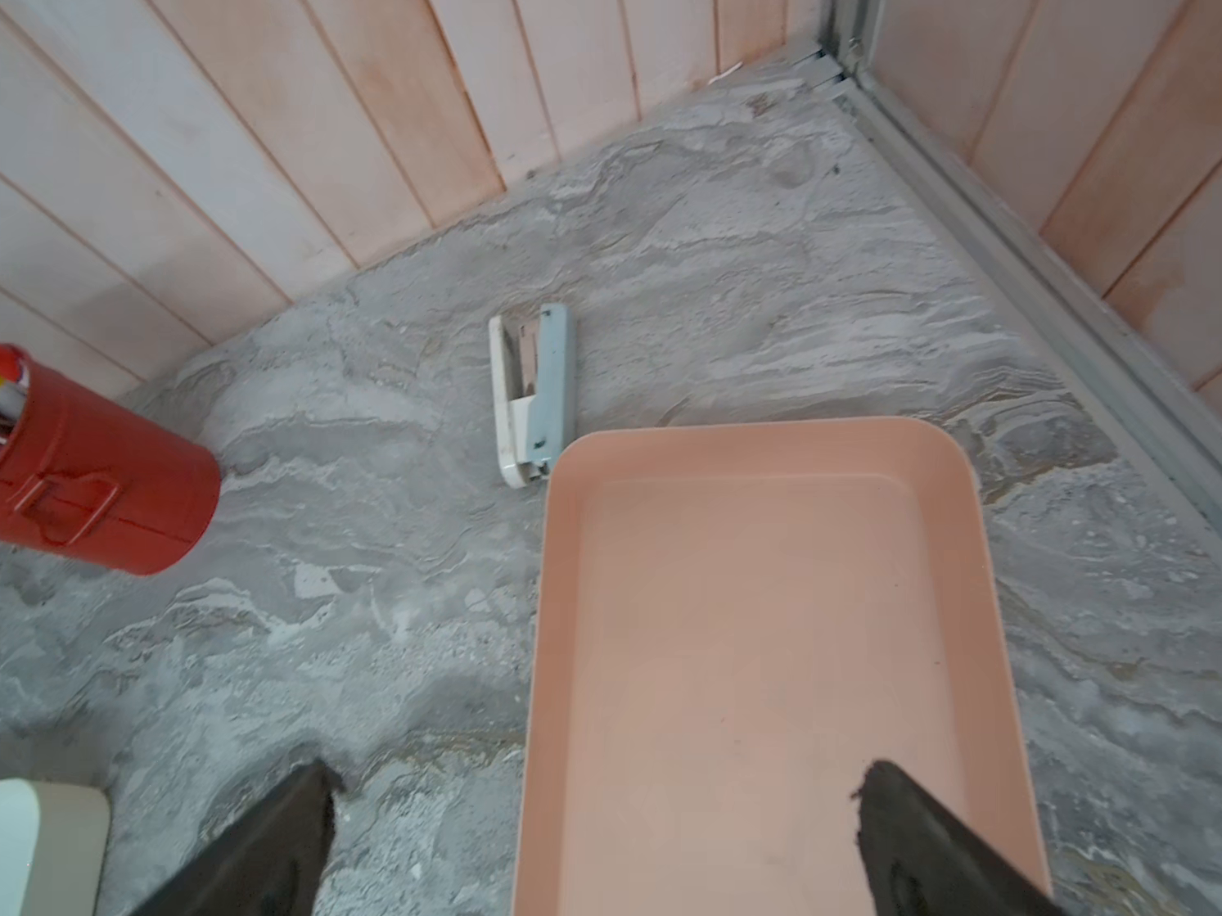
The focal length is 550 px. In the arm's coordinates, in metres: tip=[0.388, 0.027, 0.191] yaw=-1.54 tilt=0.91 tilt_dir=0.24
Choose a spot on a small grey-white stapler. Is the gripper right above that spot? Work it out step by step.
Small grey-white stapler: pixel (534, 395)
Where the gripper would land: (698, 768)
Offset right in the picture ~ -0.080 m
Offset up in the picture ~ 0.179 m
Picture right, in the arm's axes = (cos(yaw), sin(yaw)) = (cos(-1.54), sin(-1.54)) = (0.031, -1.000)
Picture up, in the arm's axes = (-sin(yaw), cos(yaw)) = (1.000, 0.031)
Move = offset right * picture right + offset up * picture up = -0.080 * (0.031, -1.000) + 0.179 * (1.000, 0.031) = (0.177, 0.086) m
Target = tip + move = (0.388, 0.027) + (0.177, 0.086) = (0.565, 0.113) m
Distance to move = sqrt(0.177**2 + 0.086**2) = 0.197 m
Lined up (within 0.02 m)? 0.197 >= 0.02, so no
